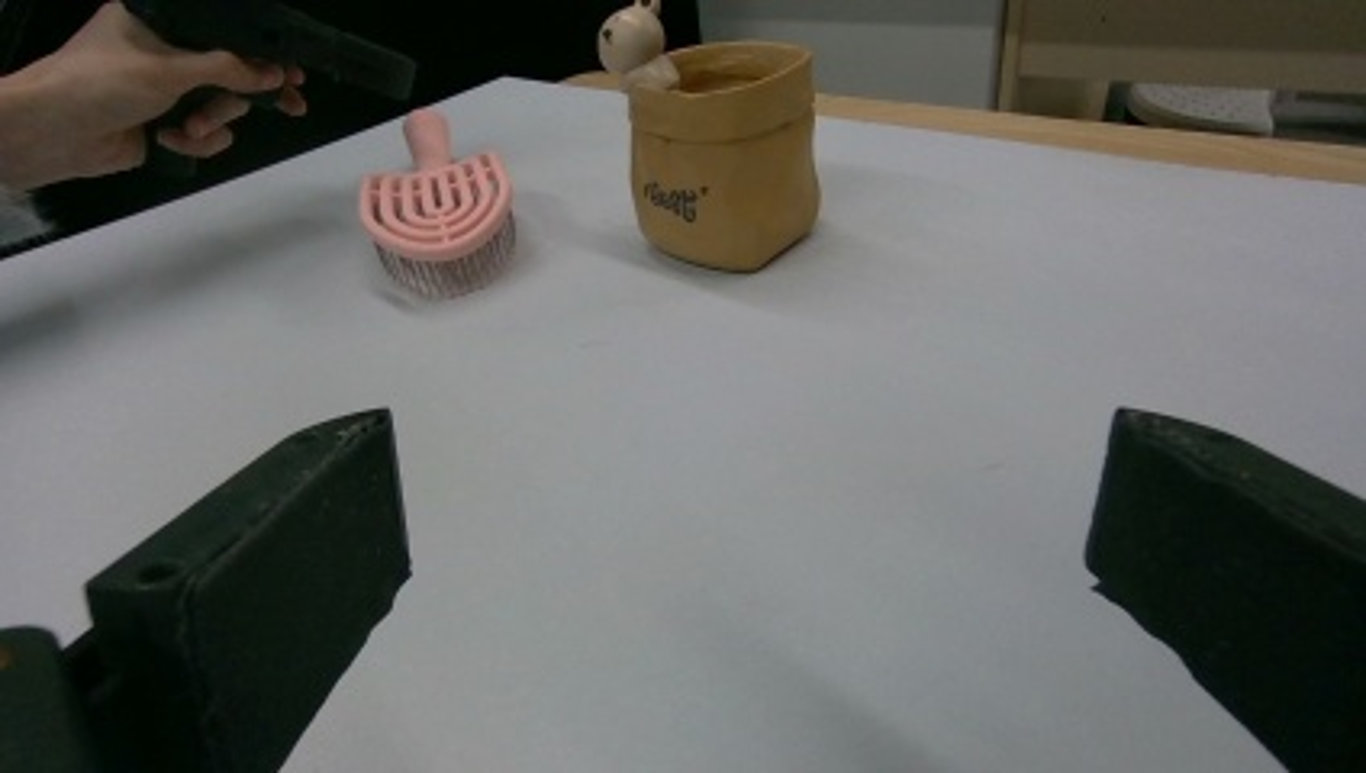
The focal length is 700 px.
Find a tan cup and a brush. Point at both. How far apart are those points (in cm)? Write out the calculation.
Tan cup: pixel (723, 165), depth ≈ 27.3 cm
Brush: pixel (439, 220), depth ≈ 32.6 cm
Offset in the image plane ≈ 12.9 cm
Depth offset = 32.6 - 27.3 = 5.3 cm
Distance = √(offset in the image plane² + depth offset²) = √(12.9² + 5.3²) = 13.9 cm
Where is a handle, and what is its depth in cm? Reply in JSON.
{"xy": [423, 124], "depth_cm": 40.0}
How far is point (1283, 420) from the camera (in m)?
0.19
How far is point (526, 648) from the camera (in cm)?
17.4
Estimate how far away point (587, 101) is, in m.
0.56
